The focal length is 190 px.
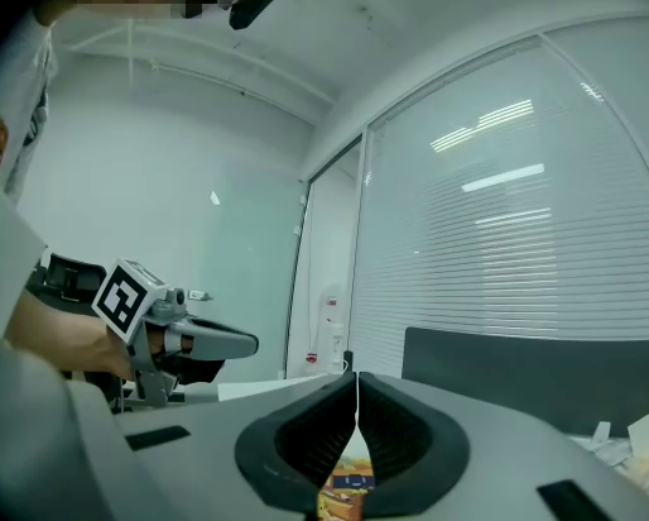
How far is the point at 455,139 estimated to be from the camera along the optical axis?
25.61 inches

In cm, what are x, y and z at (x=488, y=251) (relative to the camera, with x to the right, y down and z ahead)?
(50.9, -4.1, 47.0)

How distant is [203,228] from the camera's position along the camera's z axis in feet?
5.238

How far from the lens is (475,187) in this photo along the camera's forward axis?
54.5 cm

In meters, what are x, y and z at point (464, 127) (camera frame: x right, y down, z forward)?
(0.583, -0.612, 0.618)

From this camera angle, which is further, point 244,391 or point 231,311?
point 231,311

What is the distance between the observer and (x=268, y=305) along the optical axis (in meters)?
1.735

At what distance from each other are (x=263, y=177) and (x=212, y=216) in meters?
0.631

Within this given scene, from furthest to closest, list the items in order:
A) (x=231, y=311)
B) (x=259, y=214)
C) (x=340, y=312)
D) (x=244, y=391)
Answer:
(x=340, y=312)
(x=259, y=214)
(x=231, y=311)
(x=244, y=391)

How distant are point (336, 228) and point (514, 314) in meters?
1.761

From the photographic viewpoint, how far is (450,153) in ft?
2.174

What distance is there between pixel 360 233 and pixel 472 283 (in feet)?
2.166

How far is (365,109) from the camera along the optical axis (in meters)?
1.364

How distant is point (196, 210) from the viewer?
1583mm

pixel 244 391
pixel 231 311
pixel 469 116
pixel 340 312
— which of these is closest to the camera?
pixel 244 391

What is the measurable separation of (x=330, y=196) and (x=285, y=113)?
1322mm

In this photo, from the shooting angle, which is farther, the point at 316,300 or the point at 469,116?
the point at 316,300

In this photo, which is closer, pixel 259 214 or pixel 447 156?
pixel 447 156

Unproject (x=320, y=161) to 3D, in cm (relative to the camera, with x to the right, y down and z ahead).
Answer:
(-6.3, -97.8, 180.5)

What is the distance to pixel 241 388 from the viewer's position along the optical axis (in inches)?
21.95

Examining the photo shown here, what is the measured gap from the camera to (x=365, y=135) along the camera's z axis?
1241 millimetres

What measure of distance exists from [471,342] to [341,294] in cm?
174.5

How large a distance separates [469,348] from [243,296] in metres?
1.693
